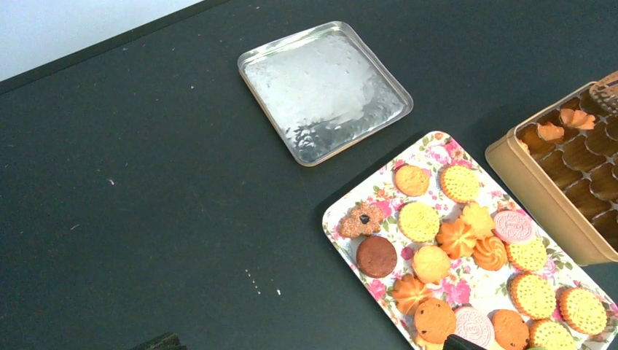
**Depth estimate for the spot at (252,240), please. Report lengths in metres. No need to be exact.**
0.35m.

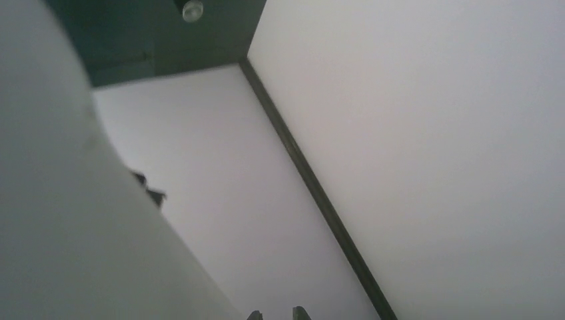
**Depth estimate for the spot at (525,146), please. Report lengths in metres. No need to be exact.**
0.41m.

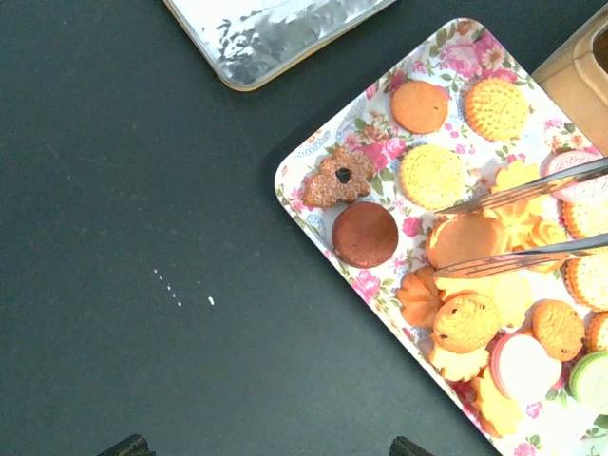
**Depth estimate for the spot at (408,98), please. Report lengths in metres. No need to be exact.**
0.31m.

